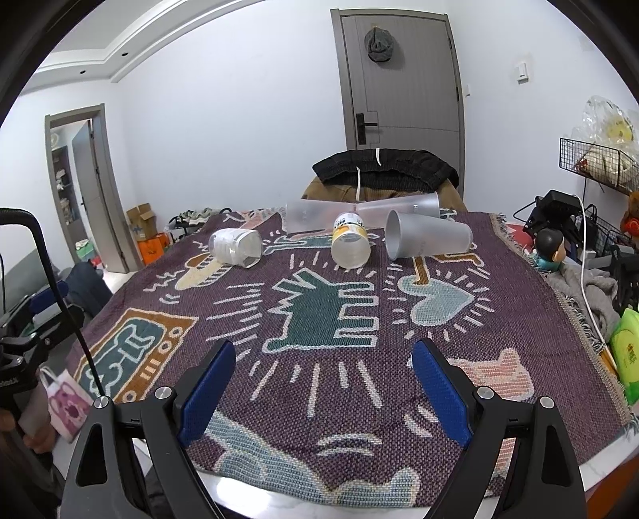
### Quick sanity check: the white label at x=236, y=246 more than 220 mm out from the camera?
yep

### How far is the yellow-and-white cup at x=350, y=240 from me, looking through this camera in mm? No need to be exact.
377

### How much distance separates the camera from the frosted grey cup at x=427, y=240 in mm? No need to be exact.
377

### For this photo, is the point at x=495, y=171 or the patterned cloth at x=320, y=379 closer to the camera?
patterned cloth at x=320, y=379

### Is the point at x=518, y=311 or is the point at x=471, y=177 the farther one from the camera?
point at x=471, y=177

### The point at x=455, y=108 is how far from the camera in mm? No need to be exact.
1299

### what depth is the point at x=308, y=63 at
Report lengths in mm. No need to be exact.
1298

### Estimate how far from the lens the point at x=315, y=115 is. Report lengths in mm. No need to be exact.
1526

